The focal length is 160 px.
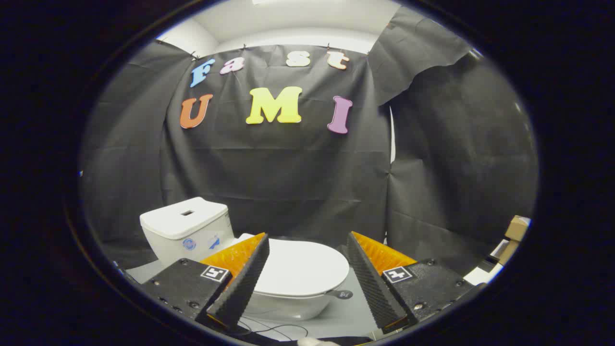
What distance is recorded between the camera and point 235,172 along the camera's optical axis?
1.054 metres

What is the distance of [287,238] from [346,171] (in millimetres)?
792

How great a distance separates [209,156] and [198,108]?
0.505 m

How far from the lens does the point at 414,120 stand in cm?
64.4

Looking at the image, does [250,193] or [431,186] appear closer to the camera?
[431,186]

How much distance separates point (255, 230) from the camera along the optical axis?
1.152 metres

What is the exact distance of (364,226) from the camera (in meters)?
1.055

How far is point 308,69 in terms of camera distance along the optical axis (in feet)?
2.916

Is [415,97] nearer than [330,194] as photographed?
Yes

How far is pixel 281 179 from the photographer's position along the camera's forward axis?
1095 millimetres

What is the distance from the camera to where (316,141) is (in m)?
1.056

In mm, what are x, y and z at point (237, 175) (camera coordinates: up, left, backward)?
(5, 556, -1058)

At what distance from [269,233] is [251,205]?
314mm

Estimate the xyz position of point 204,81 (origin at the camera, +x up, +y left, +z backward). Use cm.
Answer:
(95.4, 94.4, -83.8)

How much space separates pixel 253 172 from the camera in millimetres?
1065

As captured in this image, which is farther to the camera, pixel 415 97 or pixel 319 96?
pixel 319 96

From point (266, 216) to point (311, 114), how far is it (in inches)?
37.02
